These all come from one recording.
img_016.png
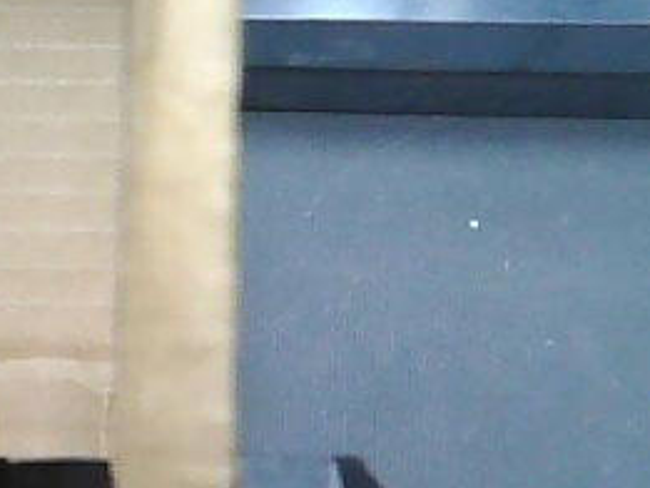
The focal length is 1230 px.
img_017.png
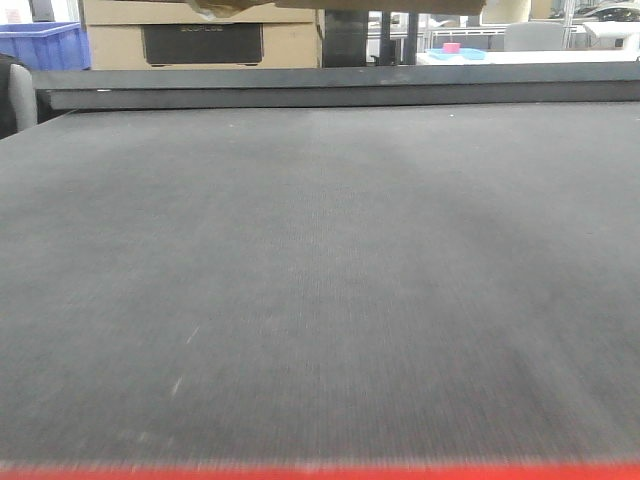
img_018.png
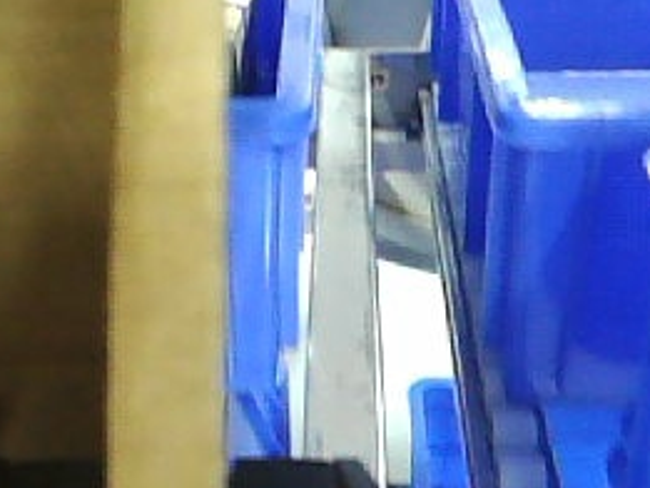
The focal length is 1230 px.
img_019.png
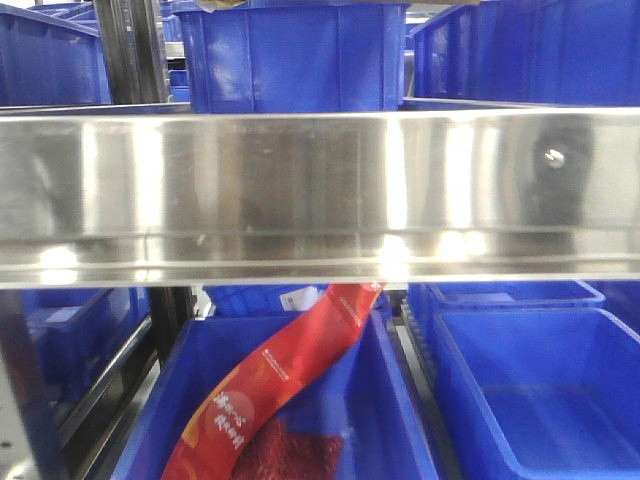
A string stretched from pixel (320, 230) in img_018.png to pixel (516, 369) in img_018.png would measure 16.9 centimetres.
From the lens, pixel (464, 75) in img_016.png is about 72.0 centimetres away.
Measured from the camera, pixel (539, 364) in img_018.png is 63.8 centimetres away.
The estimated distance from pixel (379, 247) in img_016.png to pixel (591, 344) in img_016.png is 12.7 centimetres.
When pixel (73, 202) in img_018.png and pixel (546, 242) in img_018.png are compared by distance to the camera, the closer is pixel (73, 202) in img_018.png.
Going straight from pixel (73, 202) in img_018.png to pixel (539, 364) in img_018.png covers 41.6 centimetres.
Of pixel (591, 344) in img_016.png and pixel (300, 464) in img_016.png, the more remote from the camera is pixel (591, 344) in img_016.png.
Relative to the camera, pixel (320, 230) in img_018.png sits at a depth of 75.9 centimetres.
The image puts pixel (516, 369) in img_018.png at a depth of 64.3 centimetres.
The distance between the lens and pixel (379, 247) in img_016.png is 71.5 centimetres.
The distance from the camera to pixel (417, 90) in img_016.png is 73.1 centimetres.
